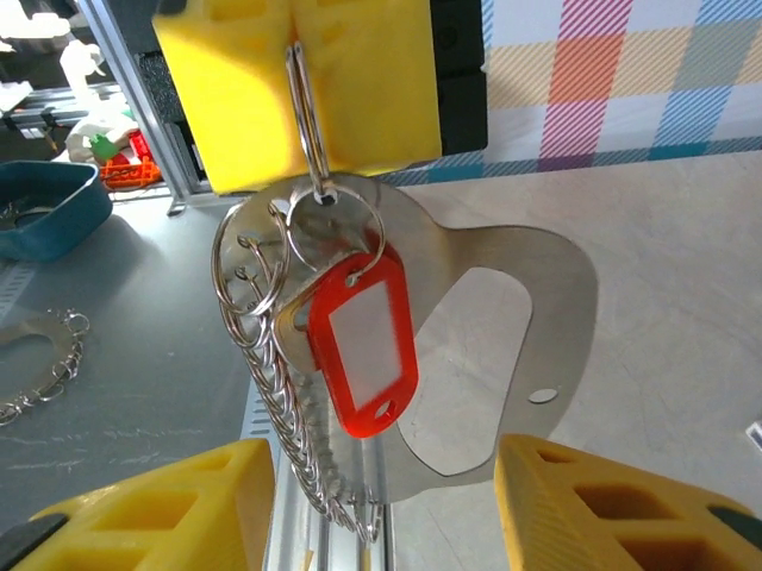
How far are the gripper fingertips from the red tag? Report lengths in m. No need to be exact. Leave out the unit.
0.03

